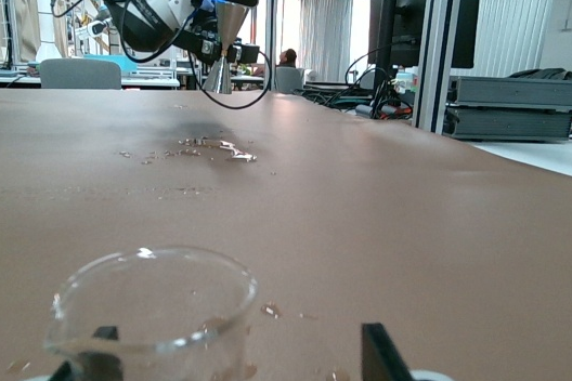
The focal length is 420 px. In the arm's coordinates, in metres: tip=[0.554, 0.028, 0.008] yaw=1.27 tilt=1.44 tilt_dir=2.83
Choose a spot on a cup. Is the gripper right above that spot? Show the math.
Cup: at (176, 302)
Going straight down, the gripper lands at: (239, 374)
Gap right in the picture ~ -0.035 m
Gap up in the picture ~ 0.050 m
Picture right, in the arm's axes = (cos(yaw), sin(yaw)) = (cos(1.27), sin(1.27)) = (0.296, 0.955)
Picture up, in the arm's axes = (-sin(yaw), cos(yaw)) = (-0.955, 0.296)
Move = gap right * picture right + gap up * picture up = -0.035 * (0.296, 0.955) + 0.050 * (-0.955, 0.296) = (-0.058, -0.019) m
Target = tip + move = (0.554, 0.028) + (-0.058, -0.019) = (0.496, 0.009) m
Length of the move = sqrt((-0.058)**2 + (-0.019)**2) = 0.061 m
Lined up (within 0.02 m)? 0.061 >= 0.02, so no
